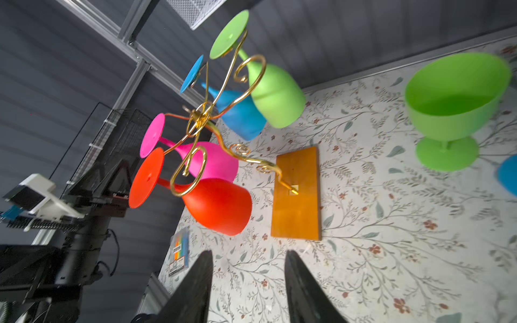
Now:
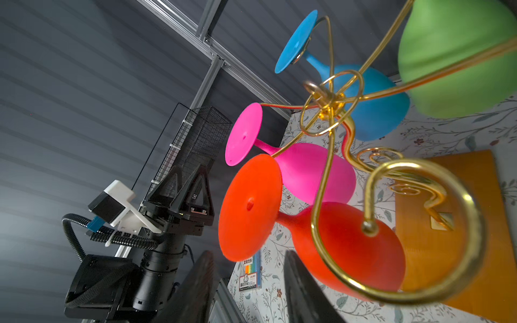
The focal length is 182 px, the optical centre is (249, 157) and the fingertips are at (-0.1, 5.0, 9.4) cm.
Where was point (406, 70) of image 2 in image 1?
[254, 99]
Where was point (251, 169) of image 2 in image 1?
[150, 158]
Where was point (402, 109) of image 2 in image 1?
[261, 121]
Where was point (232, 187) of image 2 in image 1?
[140, 170]
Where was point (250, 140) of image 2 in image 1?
[156, 139]
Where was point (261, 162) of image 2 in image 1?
[156, 153]
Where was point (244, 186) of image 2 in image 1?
[146, 168]
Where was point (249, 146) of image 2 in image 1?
[154, 143]
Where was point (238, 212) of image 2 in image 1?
[142, 183]
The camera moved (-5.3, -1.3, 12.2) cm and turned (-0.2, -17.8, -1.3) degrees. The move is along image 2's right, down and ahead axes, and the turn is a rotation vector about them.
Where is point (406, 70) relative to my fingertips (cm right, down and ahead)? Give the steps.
Match in image 1: (254, 99)
Lens distortion: small
Without the rotation = (254, 99) rotated by (0.2, 17.8, 1.3) degrees = (314, 96)
Disparity in x = 314 − 406 = -92 px
Pixels from centre = 314 − 249 = 65 px
Depth = (focal length × move right − pixels from centre × move ahead) / disparity = (182 × (-5.3) − 65 × 12.2) / (-92) = (-964.6 − 793) / (-92) = -1757.6 / (-92) = 19.1 cm
Right of the camera ≈ 16.7 cm
Down from the camera ≈ -8.7 cm
Offset = (right, down, depth) − fingertips = (16.7, -8.7, 19.1) − (-0.1, 5.0, 9.4) = (16.8, -13.7, 9.7) cm
Would the fingertips close on that exact spot? no
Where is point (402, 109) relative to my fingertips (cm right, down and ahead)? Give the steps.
Match in image 1: (261, 121)
Lens distortion: small
Without the rotation = (261, 121) rotated by (0.2, 17.8, 1.3) degrees = (322, 119)
Disparity in x = 322 − 402 = -80 px
Pixels from centre = 322 − 249 = 73 px
Depth = (focal length × move right − pixels from centre × move ahead) / disparity = (182 × (-5.3) − 73 × 12.2) / (-80) = (-964.6 − 890.6) / (-80) = -1855.2 / (-80) = 23.2 cm
Right of the camera ≈ 19.8 cm
Down from the camera ≈ -5.8 cm
Offset = (right, down, depth) − fingertips = (19.8, -5.8, 23.2) − (-0.1, 5.0, 9.4) = (19.9, -10.8, 13.8) cm
Would the fingertips close on that exact spot? no
